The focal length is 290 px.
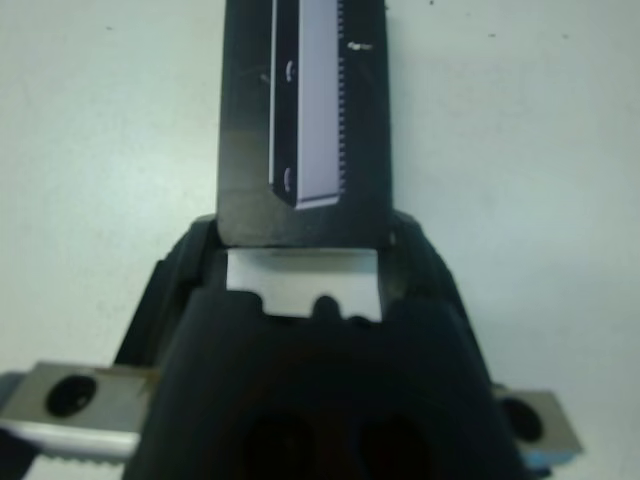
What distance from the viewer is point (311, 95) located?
0.332 feet

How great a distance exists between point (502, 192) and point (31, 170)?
8.08 inches

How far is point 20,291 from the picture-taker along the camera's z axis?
0.404 ft

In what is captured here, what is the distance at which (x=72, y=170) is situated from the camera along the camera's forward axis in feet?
0.419

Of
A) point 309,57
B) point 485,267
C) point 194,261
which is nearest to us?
point 194,261

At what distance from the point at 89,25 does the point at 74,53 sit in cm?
1.5

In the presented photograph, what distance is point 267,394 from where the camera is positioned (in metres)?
0.042

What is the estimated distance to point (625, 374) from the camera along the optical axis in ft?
0.394

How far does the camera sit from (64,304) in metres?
0.123

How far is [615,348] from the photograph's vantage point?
4.77 inches

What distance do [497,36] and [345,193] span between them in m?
0.115

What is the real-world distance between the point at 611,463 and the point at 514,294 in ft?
0.283

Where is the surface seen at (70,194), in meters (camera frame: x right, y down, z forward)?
(-0.100, -0.020, 0.127)

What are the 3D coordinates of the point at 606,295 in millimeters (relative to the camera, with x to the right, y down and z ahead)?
(130, 23, 123)

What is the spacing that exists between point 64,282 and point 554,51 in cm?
24.1

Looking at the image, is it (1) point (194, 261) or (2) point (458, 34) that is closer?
(1) point (194, 261)

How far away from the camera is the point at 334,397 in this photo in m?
0.043

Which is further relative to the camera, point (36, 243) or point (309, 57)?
point (36, 243)

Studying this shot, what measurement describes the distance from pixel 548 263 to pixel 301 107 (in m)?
0.120

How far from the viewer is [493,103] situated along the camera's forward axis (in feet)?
0.426

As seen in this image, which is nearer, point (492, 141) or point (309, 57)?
point (309, 57)

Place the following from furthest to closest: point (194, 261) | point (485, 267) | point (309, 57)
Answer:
point (485, 267), point (309, 57), point (194, 261)

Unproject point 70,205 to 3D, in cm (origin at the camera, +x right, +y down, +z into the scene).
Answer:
(-10.0, -1.5, 12.6)
